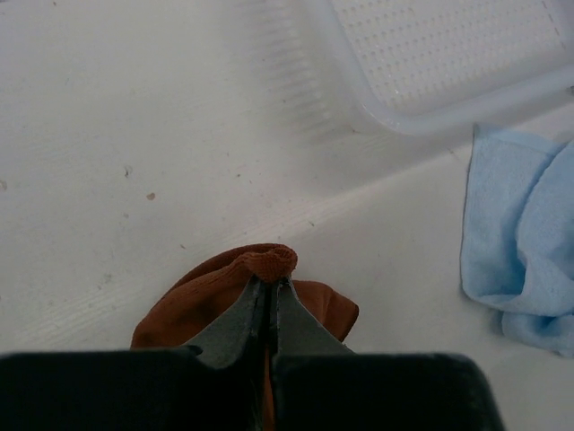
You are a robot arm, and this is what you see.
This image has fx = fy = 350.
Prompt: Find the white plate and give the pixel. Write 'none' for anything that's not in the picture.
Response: none

